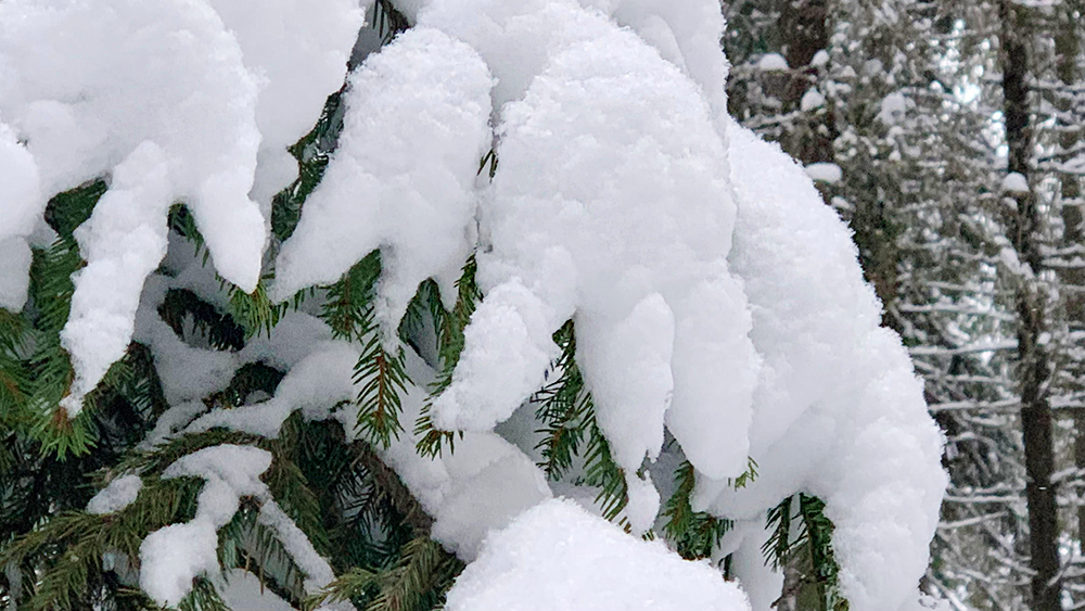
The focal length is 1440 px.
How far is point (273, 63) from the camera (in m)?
1.012
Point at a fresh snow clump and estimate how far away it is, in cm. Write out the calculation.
Pixel: (398, 174)
Edge pixels: (333, 280), (452, 39)
Apparent size = √((452 − 333)² + (280 − 39)²) = 269 px
True size ≈ 19.4 cm
Distance = focal length × true size / apparent size = 1440 × 19.4 / 269 = 103.9 cm
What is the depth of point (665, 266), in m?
1.043
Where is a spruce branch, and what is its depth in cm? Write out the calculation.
Pixel: (447, 358)
Edge pixels: (425, 454), (473, 254)
Apparent size = √((473 − 425)² + (454 − 254)²) = 206 px
True size ≈ 15.4 cm
Distance = focal length × true size / apparent size = 1440 × 15.4 / 206 = 107.7 cm
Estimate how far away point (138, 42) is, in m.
0.964
